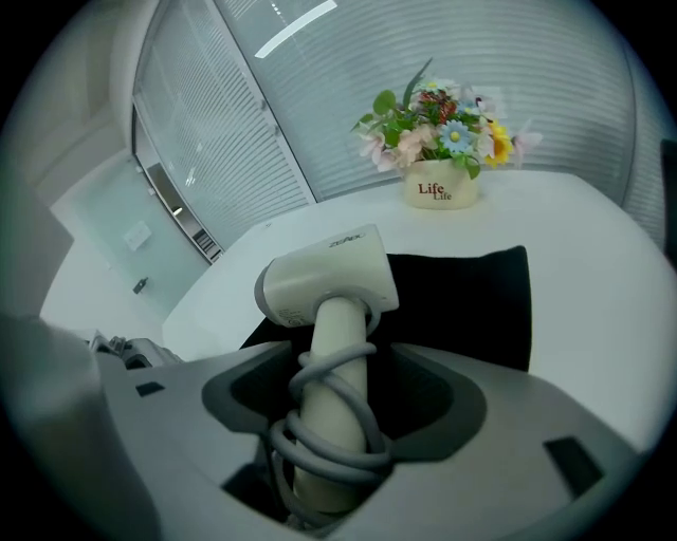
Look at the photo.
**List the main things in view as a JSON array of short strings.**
["hair dryer", "cord", "flower pot", "artificial-looking flowers", "white table", "black cloth or mat", "window blinds", "gripper"]

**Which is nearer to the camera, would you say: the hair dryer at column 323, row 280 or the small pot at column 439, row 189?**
the hair dryer

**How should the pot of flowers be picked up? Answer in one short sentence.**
Grip it gently by the sides of the pot and keep it upright, without squeezing the petals.

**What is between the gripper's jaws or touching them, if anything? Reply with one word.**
Dryer

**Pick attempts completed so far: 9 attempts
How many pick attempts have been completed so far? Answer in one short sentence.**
So far, 9 pick attempts have been completed.

